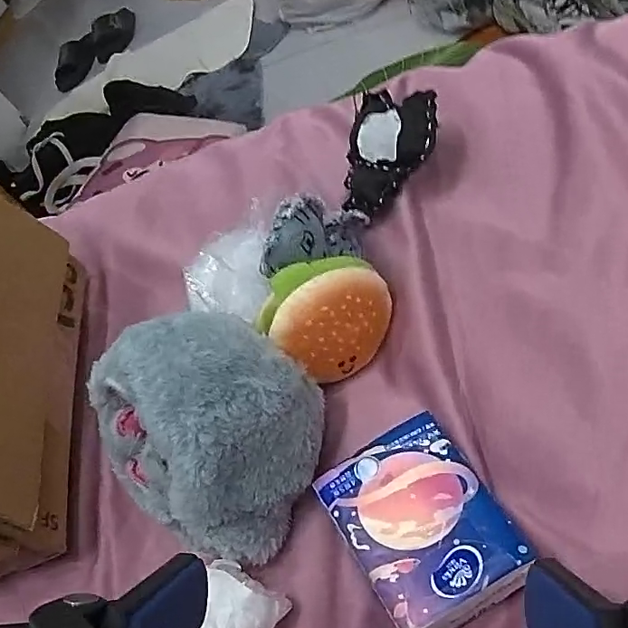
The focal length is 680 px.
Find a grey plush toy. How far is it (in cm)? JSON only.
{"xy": [212, 425], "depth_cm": 22.7}
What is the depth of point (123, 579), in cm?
29.2
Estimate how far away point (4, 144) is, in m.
1.539
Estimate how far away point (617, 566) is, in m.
0.211
